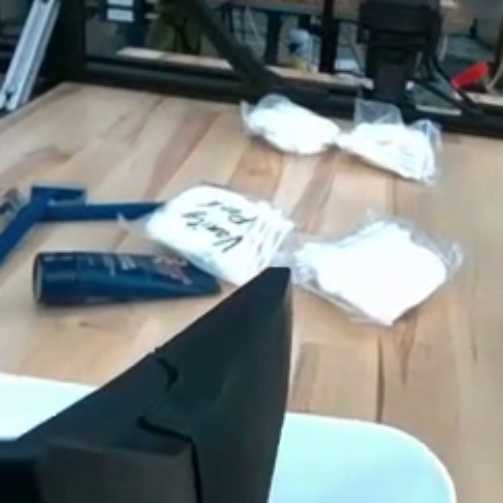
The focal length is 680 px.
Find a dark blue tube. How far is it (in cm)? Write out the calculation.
Pixel: (79, 278)
Endpoints: (34, 279), (216, 279)
Size in the image = 216 − 34 = 182 px
Physical size ≈ 10.1 cm
Distance = focal length × physical size ÷ size in the image = 680 × 10.1 ÷ 182 = 37.7 cm
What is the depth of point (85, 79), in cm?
75.6
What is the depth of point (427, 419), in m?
0.33
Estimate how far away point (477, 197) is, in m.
0.60
